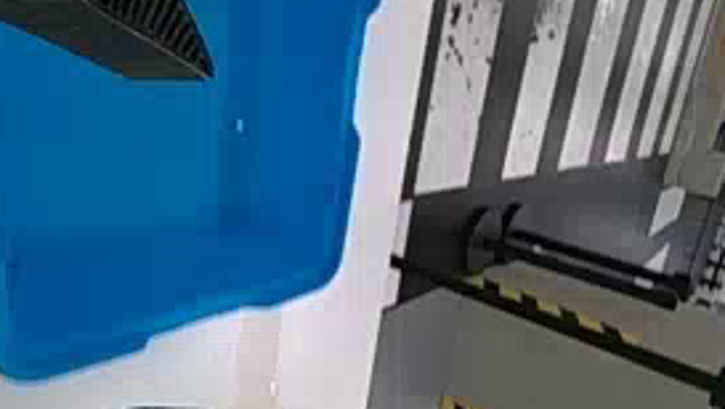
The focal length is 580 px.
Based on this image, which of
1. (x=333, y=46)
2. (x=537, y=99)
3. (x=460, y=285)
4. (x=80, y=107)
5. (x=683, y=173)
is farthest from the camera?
(x=683, y=173)

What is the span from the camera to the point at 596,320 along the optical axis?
2362 millimetres

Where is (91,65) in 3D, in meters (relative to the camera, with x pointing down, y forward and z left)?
(-0.078, 0.344, 0.151)

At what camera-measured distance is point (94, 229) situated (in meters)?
0.374

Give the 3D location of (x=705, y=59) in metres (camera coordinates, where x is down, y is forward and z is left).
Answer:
(-1.546, 5.840, -3.628)

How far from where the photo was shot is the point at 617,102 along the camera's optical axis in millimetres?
3810

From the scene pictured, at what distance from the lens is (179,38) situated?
0.187m

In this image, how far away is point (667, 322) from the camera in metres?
2.429

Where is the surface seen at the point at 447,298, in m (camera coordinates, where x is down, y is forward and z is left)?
(0.425, 2.546, -0.385)

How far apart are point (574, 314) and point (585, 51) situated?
58.88 inches

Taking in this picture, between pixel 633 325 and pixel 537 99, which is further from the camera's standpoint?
pixel 537 99

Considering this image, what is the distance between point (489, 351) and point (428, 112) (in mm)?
1216

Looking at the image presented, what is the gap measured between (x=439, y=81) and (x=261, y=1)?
168.1 cm

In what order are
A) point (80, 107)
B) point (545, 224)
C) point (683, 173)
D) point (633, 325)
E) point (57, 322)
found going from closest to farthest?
point (57, 322), point (80, 107), point (633, 325), point (545, 224), point (683, 173)

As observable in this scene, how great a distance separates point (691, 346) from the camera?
2231 mm

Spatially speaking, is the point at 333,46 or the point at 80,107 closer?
the point at 80,107

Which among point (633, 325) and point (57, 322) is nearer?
point (57, 322)

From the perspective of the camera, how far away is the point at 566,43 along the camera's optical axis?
9.301ft

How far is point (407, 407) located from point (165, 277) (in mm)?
2370

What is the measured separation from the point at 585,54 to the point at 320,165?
3029 millimetres

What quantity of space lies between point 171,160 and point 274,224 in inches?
3.52

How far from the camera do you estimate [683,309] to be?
2.581 meters

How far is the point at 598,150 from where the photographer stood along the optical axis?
3.799 m
